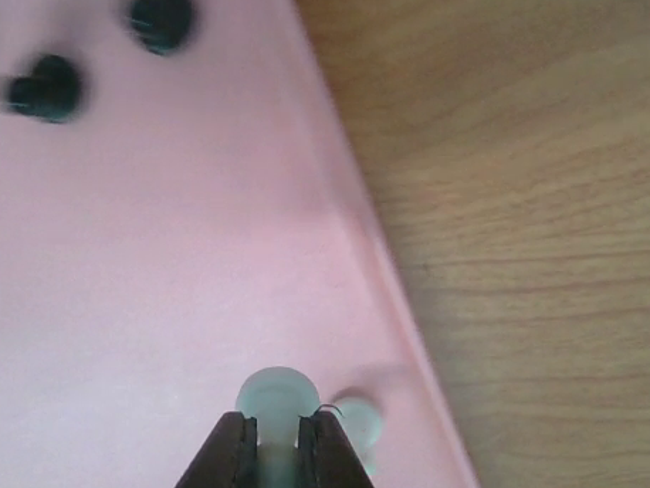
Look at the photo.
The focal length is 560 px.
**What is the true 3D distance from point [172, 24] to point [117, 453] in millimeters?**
123 millimeters

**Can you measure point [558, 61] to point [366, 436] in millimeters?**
107 millimeters

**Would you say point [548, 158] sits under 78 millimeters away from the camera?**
No

